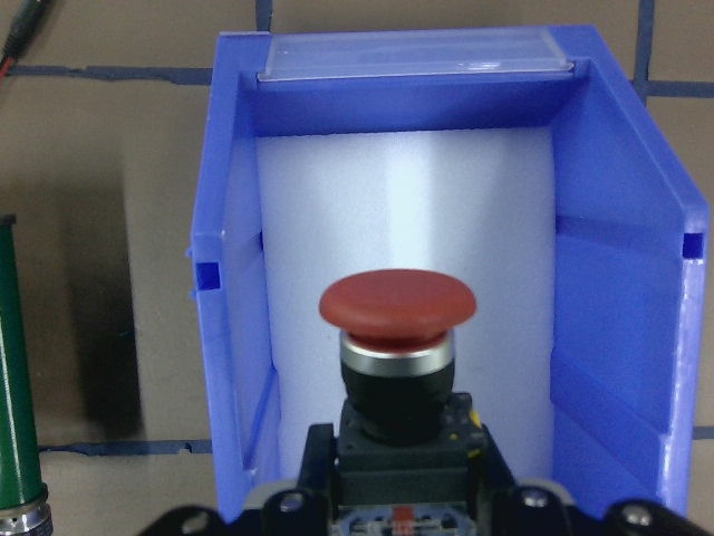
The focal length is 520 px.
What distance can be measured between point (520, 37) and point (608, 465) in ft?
0.743

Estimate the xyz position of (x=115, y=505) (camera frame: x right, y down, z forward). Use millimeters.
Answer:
(-167, 162, 354)

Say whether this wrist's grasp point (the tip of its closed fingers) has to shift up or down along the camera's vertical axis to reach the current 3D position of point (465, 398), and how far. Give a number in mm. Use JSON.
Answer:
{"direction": "up", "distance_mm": 19}

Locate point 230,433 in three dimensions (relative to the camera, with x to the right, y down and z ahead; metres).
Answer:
(-0.051, 0.065, 0.205)

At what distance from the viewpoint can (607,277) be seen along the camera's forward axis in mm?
260

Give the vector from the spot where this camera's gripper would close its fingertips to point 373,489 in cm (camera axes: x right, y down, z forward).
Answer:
(-0.8, -0.1, -2.9)

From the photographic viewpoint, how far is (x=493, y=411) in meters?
0.325

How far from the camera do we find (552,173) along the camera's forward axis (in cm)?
30.3

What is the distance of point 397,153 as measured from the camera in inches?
11.74

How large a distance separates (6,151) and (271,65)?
183mm

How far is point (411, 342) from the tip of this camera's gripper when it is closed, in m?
0.049

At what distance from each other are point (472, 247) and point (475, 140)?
0.062 m

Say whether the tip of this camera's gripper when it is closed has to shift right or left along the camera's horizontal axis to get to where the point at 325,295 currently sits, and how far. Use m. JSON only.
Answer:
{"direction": "left", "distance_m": 0.021}

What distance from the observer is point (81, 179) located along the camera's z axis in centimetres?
31.7

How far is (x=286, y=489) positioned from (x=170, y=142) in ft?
0.846

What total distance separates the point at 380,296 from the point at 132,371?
0.262 metres

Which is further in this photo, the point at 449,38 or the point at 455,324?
the point at 449,38

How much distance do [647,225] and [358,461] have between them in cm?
17.1

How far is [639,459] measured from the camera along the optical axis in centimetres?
24.1

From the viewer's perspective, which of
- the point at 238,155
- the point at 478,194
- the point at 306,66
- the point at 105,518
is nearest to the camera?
the point at 238,155

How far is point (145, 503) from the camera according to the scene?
1.165 feet

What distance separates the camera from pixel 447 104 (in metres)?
0.273

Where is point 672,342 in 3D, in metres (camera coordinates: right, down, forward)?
(0.131, 0.031, 0.217)

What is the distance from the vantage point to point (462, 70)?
25.4 centimetres

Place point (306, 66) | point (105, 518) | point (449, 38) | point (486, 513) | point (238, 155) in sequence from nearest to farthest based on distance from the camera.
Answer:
1. point (486, 513)
2. point (238, 155)
3. point (306, 66)
4. point (449, 38)
5. point (105, 518)

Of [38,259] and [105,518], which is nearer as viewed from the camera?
[38,259]
